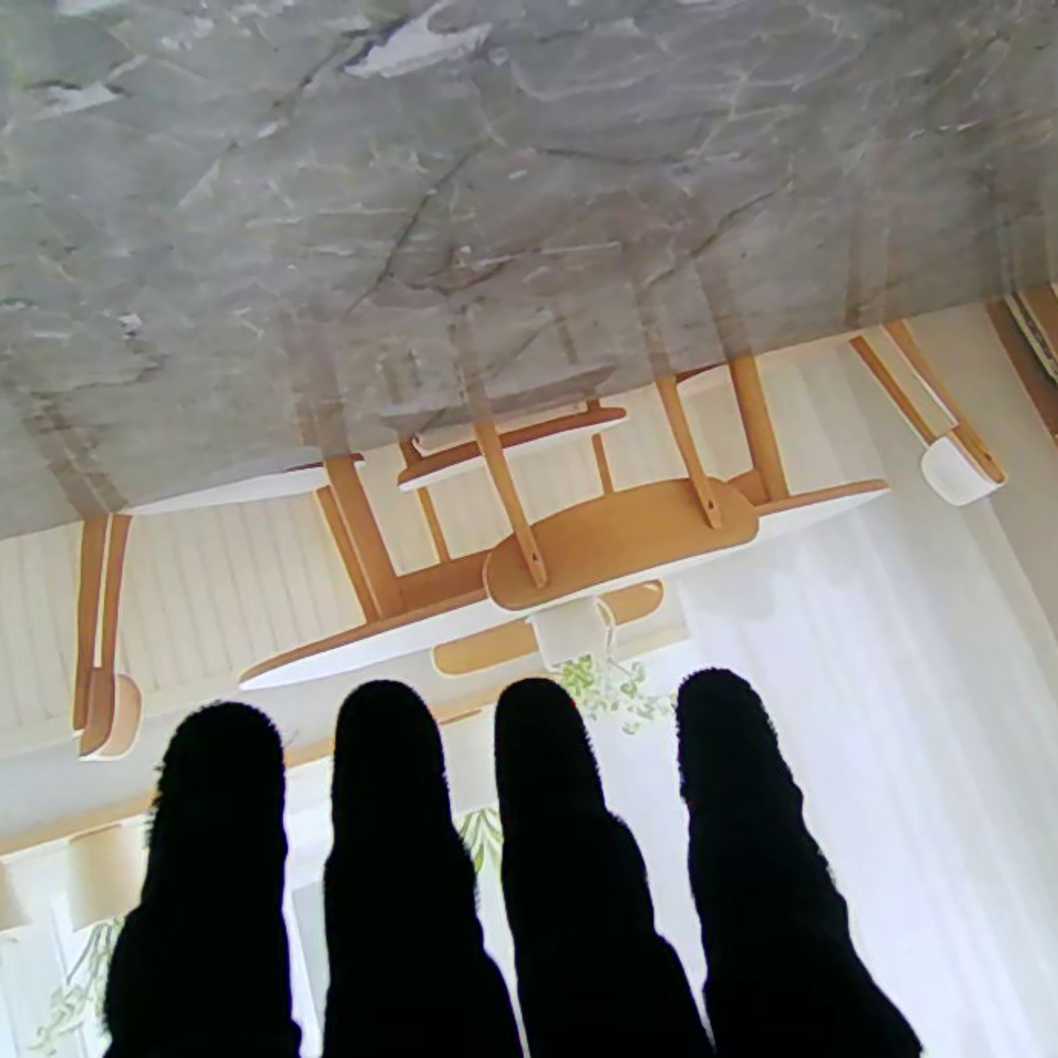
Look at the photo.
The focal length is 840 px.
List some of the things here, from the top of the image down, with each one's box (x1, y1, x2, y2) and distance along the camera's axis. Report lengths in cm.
wooden chair: [240, 357, 888, 687], 52.9 cm
white lampshade: [528, 597, 614, 669], 51.2 cm
green potted plant: [554, 654, 669, 735], 50.2 cm
white lampshade: [441, 709, 498, 819], 49.1 cm
green potted plant: [456, 805, 504, 874], 47.6 cm
white lampshade: [67, 824, 144, 931], 45.5 cm
green potted plant: [29, 916, 124, 1056], 44.3 cm

